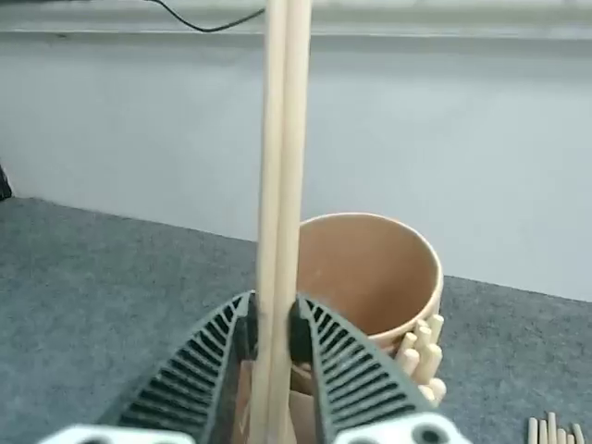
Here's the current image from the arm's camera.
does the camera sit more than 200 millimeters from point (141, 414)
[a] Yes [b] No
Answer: b
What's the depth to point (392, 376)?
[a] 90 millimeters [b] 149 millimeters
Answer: a
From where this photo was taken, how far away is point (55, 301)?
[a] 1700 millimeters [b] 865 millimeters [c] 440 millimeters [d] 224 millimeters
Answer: c
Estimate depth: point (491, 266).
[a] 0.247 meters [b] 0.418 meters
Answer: b
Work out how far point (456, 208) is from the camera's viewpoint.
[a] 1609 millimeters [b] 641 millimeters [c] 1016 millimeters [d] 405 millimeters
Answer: d
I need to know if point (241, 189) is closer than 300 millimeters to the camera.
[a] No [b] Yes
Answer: a
